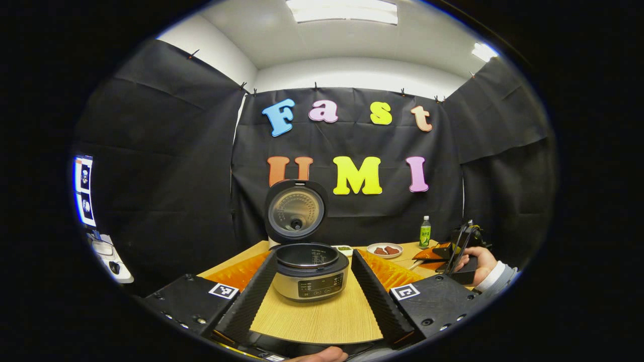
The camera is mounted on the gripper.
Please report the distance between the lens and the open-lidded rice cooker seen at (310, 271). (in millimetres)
Approx. 334mm
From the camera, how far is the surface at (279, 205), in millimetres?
Approx. 514mm
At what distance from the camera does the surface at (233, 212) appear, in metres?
Approx. 1.027m
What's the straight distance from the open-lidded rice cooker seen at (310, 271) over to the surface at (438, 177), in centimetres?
Approx. 121.9cm
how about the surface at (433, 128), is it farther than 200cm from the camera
No
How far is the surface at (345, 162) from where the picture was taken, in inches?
Approx. 45.3in
